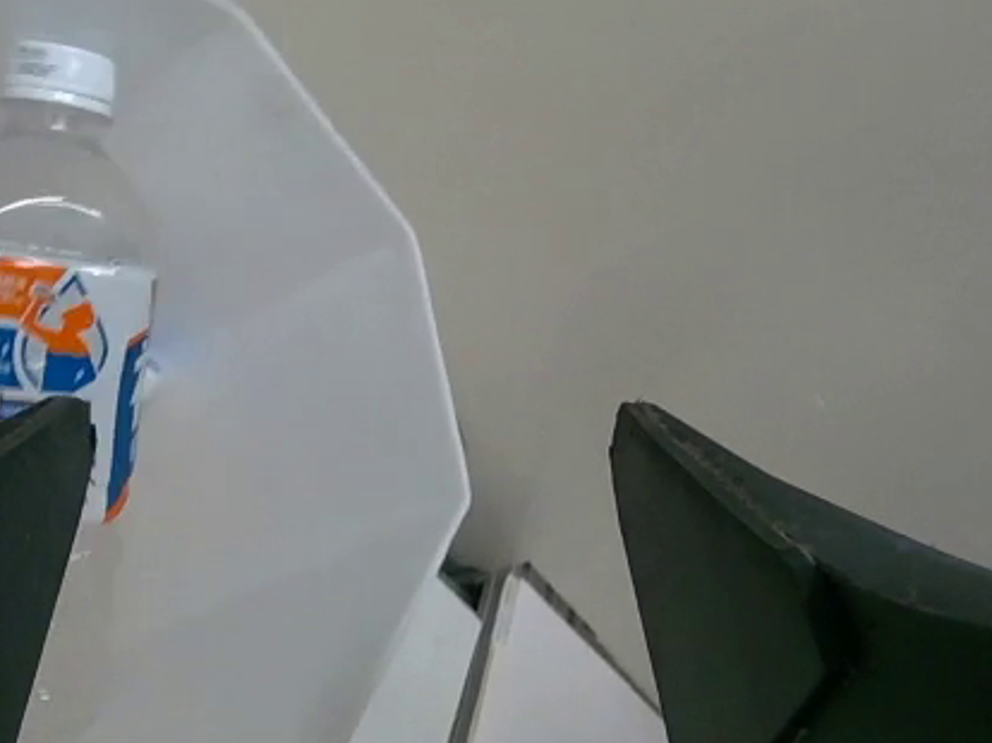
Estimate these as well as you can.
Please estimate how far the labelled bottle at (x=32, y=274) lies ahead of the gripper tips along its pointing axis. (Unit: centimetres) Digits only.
8.4
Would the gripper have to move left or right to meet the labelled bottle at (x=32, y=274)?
left
